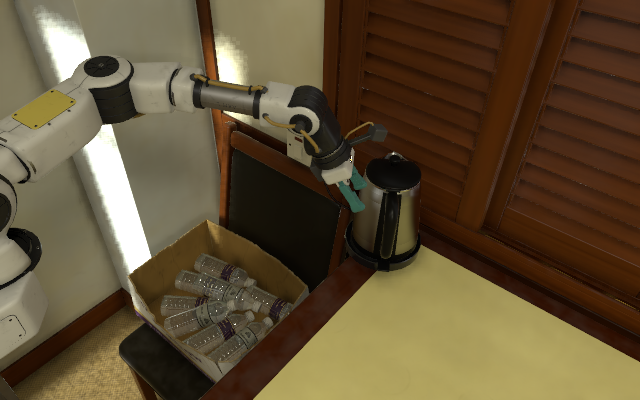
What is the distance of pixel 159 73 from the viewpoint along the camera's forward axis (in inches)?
30.38

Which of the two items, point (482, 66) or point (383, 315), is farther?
point (383, 315)

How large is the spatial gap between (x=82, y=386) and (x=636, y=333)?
1.76 meters

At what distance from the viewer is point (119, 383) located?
1.82 m

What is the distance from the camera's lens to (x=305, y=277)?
4.812 feet

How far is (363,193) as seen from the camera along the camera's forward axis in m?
1.02

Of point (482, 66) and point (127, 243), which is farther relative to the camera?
point (127, 243)

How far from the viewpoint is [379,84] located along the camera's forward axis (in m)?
1.08

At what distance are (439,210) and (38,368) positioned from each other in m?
1.63

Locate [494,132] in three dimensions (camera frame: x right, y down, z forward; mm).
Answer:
(334, -129, 947)

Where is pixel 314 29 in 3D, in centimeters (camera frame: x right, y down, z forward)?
(-1.2, -38.6, 111.9)

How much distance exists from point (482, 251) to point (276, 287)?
2.195 feet

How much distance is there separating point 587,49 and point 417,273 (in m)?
0.54

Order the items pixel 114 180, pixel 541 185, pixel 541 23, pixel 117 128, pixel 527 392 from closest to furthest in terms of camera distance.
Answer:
pixel 541 23 < pixel 527 392 < pixel 541 185 < pixel 117 128 < pixel 114 180

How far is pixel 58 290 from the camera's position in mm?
1791

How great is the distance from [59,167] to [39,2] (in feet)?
1.86

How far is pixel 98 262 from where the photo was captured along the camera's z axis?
188.2 centimetres

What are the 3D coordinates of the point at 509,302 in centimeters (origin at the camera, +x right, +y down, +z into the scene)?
(39.1, 21.1, 102.0)

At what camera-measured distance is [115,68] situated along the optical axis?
0.75m

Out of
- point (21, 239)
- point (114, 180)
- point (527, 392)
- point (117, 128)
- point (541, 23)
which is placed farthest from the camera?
point (114, 180)

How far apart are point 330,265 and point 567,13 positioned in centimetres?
84.0

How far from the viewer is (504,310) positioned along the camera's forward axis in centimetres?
100.5
